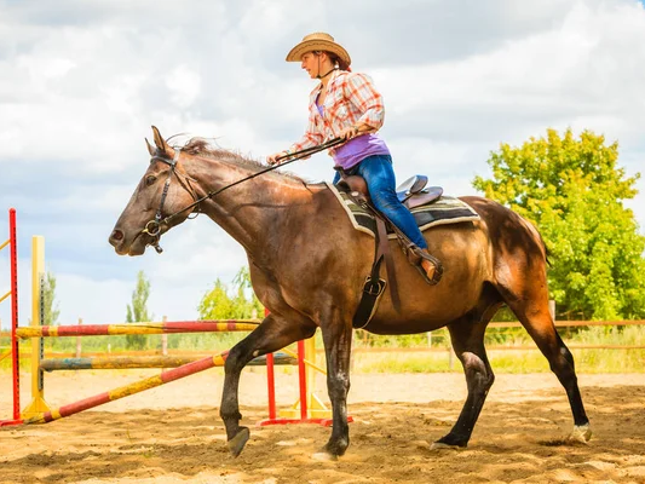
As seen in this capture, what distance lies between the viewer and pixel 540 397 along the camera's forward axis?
12624mm

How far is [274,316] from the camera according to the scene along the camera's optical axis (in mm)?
6612

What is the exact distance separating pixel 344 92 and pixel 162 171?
1.44 m

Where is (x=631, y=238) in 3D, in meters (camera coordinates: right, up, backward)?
(11.62, 0.11, -33.65)

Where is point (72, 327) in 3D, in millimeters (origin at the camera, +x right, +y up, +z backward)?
(-2538, -864, -9027)

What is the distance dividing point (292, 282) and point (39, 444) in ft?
10.7

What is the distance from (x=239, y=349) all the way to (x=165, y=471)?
1012 millimetres

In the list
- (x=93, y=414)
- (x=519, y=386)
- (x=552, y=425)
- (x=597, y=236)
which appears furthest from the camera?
(x=597, y=236)

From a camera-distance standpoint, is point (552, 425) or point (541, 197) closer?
point (552, 425)

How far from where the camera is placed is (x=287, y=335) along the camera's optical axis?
6.59 meters

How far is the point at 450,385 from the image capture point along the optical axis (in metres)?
16.0

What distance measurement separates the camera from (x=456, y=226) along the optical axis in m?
6.86

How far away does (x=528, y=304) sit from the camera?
717 centimetres

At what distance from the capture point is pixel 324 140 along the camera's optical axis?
22.6 ft

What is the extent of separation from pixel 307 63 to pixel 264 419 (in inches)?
175

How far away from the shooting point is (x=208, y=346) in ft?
77.8

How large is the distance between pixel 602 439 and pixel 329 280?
2.92 m

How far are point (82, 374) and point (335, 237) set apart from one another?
15.9m

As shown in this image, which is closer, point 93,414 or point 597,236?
point 93,414

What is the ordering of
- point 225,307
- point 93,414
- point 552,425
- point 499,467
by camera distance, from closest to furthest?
1. point 499,467
2. point 552,425
3. point 93,414
4. point 225,307

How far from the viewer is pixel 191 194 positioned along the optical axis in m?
6.30

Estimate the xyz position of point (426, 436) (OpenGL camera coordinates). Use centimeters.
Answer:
(92, -172, -789)

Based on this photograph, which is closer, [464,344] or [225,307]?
[464,344]
